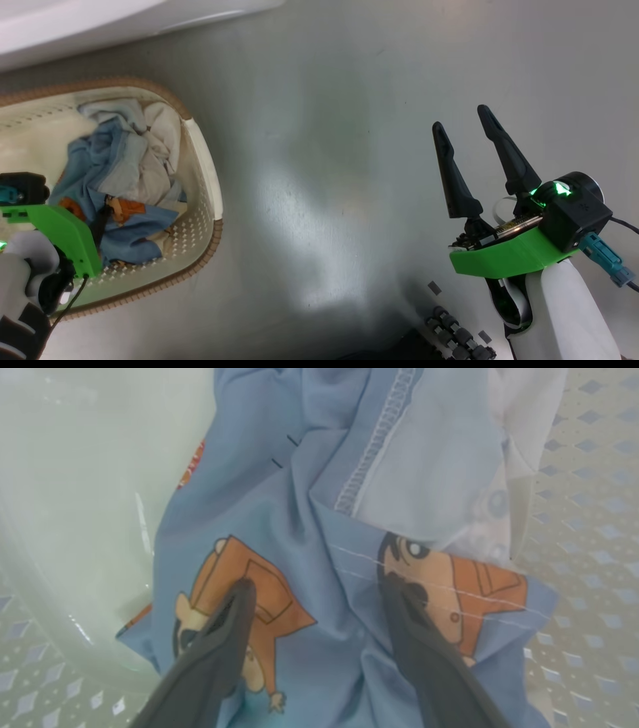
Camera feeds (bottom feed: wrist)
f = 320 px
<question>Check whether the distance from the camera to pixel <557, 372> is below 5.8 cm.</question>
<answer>no</answer>
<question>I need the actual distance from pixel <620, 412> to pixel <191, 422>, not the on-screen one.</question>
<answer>approximately 15.2 cm</answer>
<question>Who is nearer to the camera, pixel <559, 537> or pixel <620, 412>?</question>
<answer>pixel <620, 412></answer>
